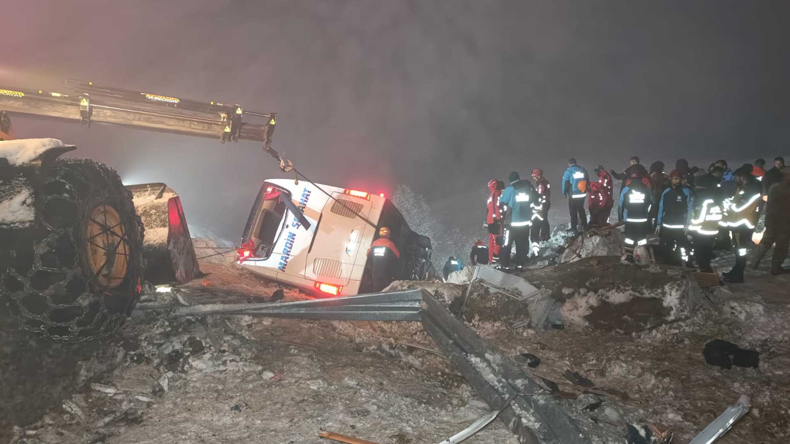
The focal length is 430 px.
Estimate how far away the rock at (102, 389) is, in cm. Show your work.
Endpoints: (90, 385), (117, 392)
Physical size: about 18.7 cm
Size in pixels = sqrt((117 - 90)^2 + (392 - 385)^2) = 28 px
Depth = focal length * physical size / size in pixels = 430 * 18.7 / 28 = 287.2 cm
